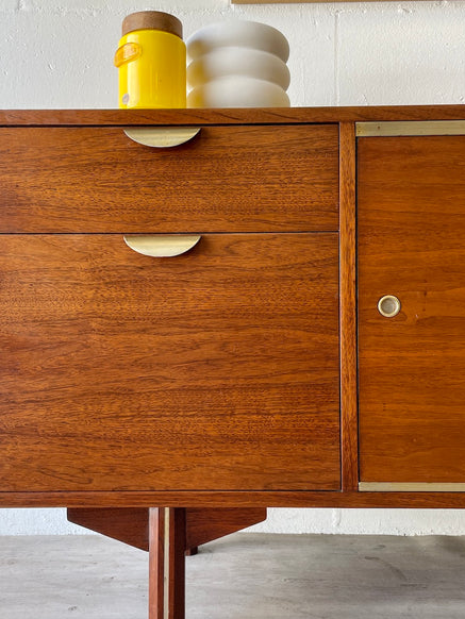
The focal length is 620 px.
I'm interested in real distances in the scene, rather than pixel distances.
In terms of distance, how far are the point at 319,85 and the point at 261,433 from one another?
84 centimetres

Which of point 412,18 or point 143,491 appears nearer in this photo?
point 143,491

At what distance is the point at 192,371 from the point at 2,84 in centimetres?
89

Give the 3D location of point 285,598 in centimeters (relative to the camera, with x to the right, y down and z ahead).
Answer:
(9, 47, 100)

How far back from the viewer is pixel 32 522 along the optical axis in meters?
1.33

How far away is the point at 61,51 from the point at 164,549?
105cm

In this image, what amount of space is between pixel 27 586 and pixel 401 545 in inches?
28.7

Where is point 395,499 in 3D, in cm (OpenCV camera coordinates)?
(21, 25, 80)

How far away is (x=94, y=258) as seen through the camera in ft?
2.66

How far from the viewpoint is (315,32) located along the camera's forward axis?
1.33 meters

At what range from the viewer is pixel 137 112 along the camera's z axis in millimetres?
812

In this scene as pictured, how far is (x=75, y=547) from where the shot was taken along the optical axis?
125 centimetres

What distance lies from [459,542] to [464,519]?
65 millimetres

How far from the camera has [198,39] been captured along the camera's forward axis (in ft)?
3.10

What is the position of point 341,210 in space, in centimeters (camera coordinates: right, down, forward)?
(14, -13, 81)

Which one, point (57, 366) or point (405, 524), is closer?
point (57, 366)

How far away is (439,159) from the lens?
2.67ft

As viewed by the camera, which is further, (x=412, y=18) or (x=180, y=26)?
(x=412, y=18)

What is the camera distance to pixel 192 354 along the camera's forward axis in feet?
2.65

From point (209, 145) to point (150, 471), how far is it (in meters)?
0.43

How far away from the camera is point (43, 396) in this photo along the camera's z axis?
806 millimetres
